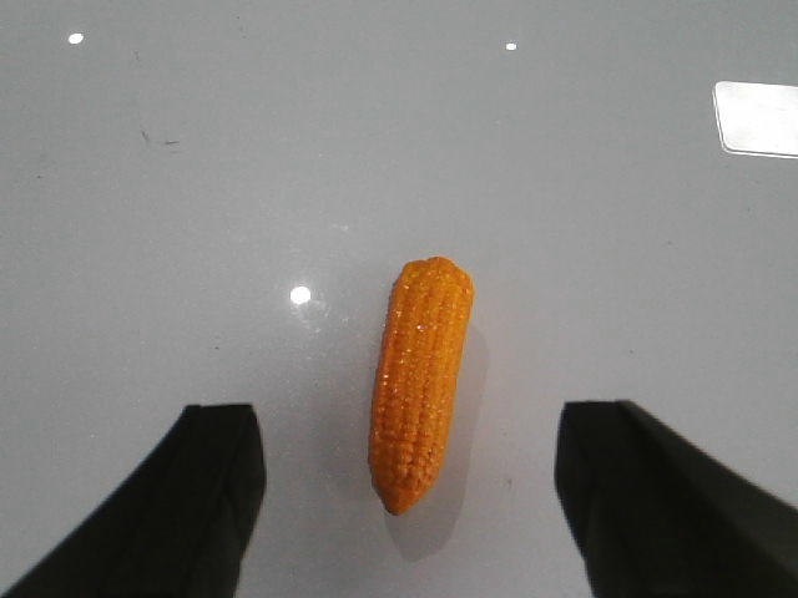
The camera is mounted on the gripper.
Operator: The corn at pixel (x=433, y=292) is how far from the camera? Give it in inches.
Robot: About 12.9in.
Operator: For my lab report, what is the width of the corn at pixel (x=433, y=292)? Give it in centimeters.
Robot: About 4.0cm.
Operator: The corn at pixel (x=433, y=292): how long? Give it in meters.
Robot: About 0.136m.
